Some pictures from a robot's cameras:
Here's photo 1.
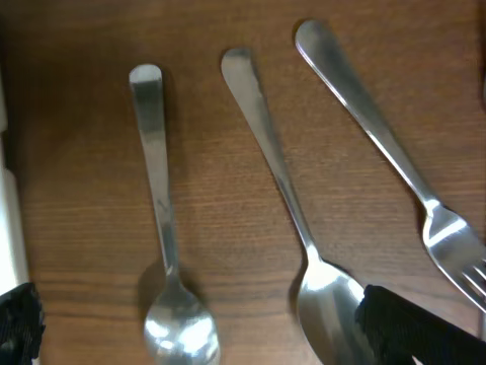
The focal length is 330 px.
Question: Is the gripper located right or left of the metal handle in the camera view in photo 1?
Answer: Left.

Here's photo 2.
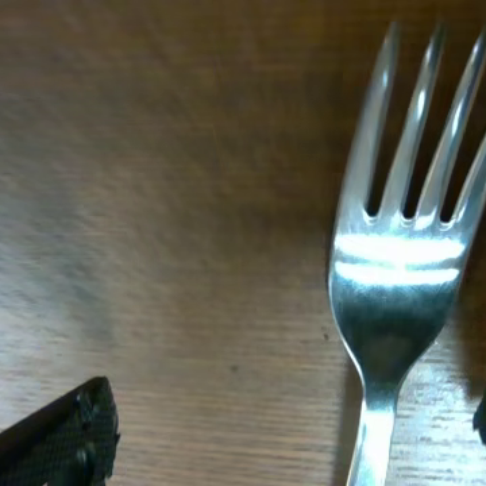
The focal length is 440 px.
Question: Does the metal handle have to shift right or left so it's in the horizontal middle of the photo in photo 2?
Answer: Left.

